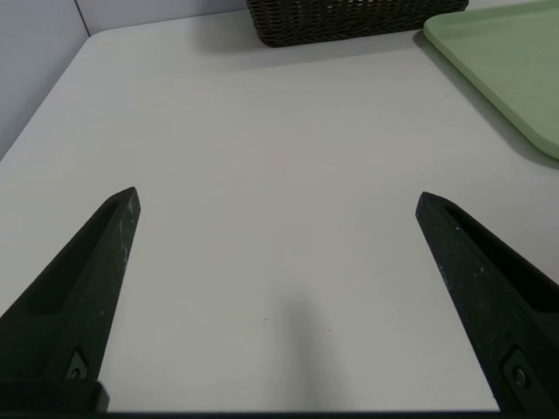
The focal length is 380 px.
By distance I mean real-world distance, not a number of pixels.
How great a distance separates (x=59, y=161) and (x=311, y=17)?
30.0 centimetres

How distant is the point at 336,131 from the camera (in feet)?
1.021

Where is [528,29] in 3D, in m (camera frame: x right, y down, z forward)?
(0.262, -0.190, 0.418)

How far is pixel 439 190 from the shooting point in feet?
0.838

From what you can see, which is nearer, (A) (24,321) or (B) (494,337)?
(A) (24,321)

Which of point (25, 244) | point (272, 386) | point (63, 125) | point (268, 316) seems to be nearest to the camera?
point (272, 386)

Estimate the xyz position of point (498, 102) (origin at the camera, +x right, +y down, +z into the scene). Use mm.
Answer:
(171, -84, 308)

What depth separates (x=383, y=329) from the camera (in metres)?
0.188

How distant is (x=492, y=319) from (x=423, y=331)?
105 mm

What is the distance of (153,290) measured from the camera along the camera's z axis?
0.211 meters

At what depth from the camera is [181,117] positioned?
1.139 ft

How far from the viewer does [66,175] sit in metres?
0.296

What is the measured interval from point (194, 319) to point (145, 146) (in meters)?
0.180

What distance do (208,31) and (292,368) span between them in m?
0.469

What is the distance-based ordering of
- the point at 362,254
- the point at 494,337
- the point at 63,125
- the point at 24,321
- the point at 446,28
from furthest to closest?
the point at 446,28
the point at 63,125
the point at 362,254
the point at 494,337
the point at 24,321

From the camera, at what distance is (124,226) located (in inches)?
4.14

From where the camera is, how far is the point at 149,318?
7.82 inches

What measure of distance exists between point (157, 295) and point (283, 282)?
0.236 ft

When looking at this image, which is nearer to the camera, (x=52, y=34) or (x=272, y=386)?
(x=272, y=386)

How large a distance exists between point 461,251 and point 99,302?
0.302 feet

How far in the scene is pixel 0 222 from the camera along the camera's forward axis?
0.857ft

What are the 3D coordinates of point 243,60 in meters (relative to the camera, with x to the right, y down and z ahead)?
(-0.042, -0.169, 0.425)
